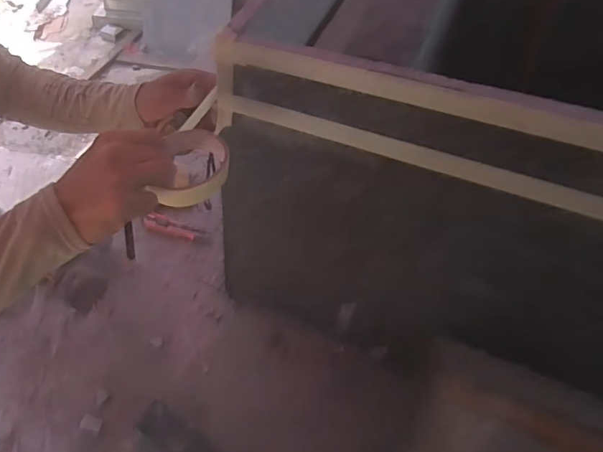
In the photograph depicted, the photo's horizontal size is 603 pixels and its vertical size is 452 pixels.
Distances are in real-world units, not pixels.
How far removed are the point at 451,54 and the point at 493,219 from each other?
1.394 m

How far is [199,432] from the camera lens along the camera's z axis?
0.697m

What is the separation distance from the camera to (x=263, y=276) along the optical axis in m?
0.762

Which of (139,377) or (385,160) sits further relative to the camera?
(139,377)

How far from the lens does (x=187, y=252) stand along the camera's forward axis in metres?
0.908

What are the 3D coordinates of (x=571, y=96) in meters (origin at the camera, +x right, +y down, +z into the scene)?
(0.800, -0.406, 1.739)

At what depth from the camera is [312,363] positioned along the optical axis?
81.2 cm

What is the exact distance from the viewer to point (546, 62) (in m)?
1.721

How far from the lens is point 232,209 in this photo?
0.692 m

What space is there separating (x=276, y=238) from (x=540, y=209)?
295 mm

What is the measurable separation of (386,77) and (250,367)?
511 mm

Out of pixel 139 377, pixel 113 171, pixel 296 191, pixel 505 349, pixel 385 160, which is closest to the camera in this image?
pixel 113 171

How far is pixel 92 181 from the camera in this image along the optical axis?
0.406 metres

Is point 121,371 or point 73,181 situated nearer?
point 73,181

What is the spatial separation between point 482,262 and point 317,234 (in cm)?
18.1

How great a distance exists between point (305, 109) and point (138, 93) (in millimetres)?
235

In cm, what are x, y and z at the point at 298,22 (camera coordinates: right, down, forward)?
(-0.8, -28.5, 69.7)

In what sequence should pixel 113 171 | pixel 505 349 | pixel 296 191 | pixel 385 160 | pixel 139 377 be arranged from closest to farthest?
pixel 113 171
pixel 385 160
pixel 296 191
pixel 505 349
pixel 139 377

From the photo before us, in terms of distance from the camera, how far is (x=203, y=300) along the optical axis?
856mm

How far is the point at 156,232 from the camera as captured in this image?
91.7 cm

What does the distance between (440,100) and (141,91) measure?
1.163ft

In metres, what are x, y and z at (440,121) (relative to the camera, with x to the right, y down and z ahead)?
(0.118, -0.095, 0.479)

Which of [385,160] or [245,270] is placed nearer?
[385,160]
